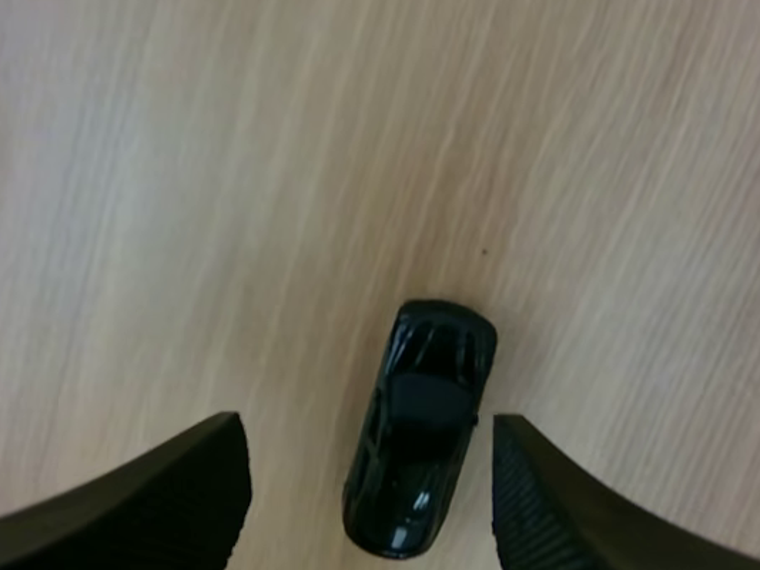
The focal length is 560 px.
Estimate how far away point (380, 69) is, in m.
0.141
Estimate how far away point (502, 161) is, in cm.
14.5
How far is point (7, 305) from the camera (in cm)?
15.4
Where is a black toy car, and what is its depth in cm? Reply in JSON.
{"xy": [418, 426], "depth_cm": 13.6}
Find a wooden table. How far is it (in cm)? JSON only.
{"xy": [656, 148], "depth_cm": 14.4}
